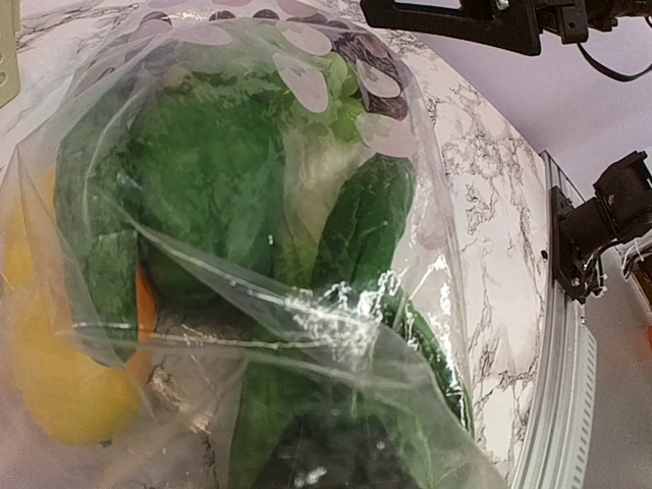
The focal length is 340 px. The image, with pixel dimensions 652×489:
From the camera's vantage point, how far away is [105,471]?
0.101 metres

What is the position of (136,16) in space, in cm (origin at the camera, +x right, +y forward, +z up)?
(-17.0, 21.6, 20.3)

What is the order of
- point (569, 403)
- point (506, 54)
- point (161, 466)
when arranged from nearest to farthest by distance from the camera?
point (161, 466), point (569, 403), point (506, 54)

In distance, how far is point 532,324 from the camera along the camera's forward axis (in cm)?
27.3

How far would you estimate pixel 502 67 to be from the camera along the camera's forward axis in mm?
462

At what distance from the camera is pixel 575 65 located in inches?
15.95

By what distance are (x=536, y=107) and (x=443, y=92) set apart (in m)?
0.223

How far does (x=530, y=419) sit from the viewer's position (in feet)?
0.729

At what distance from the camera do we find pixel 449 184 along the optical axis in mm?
301

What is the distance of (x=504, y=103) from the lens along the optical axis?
505 mm

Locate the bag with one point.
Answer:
[306,204]

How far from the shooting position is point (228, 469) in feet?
0.411

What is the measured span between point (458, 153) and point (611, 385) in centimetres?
35.4

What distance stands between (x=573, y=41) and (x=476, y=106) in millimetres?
369

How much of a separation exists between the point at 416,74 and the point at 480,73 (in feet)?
0.602

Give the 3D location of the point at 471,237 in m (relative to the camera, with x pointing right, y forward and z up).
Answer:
(0.120, 0.280, 0.012)

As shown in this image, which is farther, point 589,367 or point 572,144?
point 572,144

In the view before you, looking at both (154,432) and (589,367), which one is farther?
(589,367)
